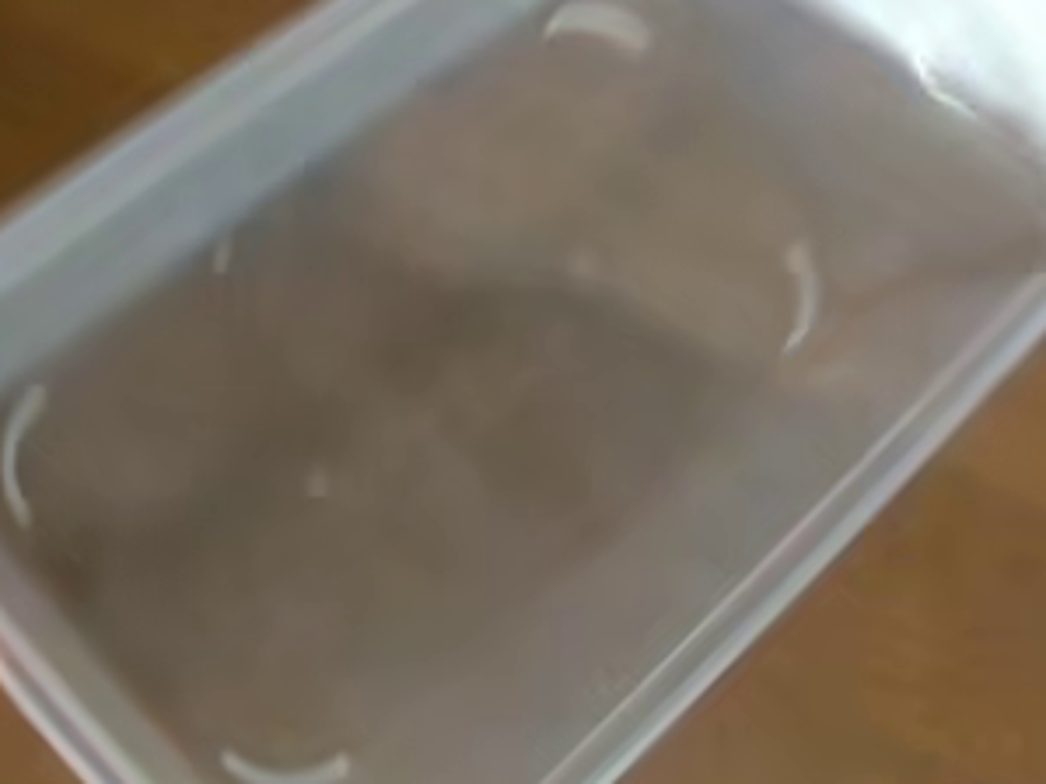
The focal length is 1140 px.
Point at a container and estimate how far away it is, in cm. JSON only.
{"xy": [390, 418], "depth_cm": 37.1}
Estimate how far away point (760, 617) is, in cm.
40.0
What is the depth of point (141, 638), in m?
0.340
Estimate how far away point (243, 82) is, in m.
0.366
